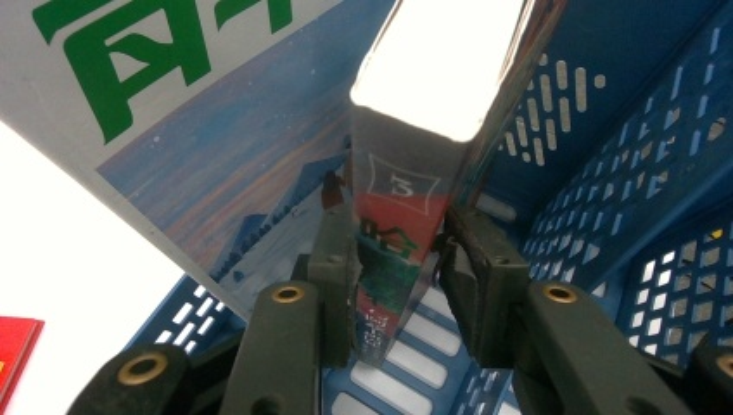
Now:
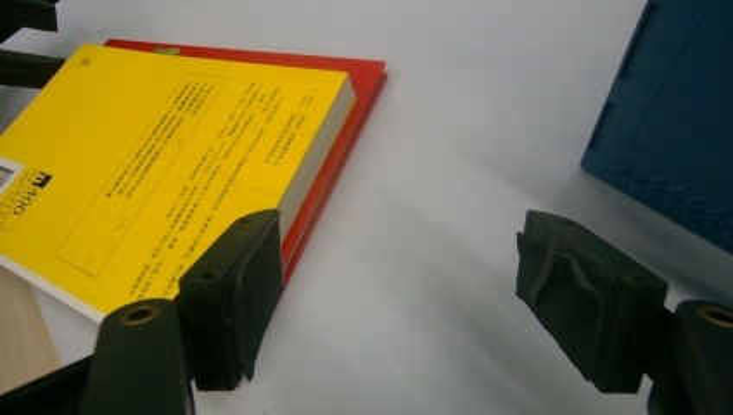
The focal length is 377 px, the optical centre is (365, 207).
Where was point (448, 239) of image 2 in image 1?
out of view
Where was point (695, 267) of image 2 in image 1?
out of view
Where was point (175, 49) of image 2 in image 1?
out of view
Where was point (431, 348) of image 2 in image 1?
out of view
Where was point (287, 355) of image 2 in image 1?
out of view
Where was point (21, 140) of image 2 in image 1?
out of view
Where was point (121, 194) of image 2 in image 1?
out of view
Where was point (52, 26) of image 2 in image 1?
out of view
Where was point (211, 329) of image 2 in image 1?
on the gripper
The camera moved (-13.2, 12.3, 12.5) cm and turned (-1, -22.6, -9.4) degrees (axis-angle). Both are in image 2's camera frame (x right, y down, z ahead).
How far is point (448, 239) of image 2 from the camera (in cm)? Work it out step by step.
Same point in image 1: out of view, so can't triangulate
Depth by eye ~ 16.0 cm
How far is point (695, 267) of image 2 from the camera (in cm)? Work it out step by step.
Same point in image 1: out of view, so can't triangulate
Depth by eye ~ 13.2 cm
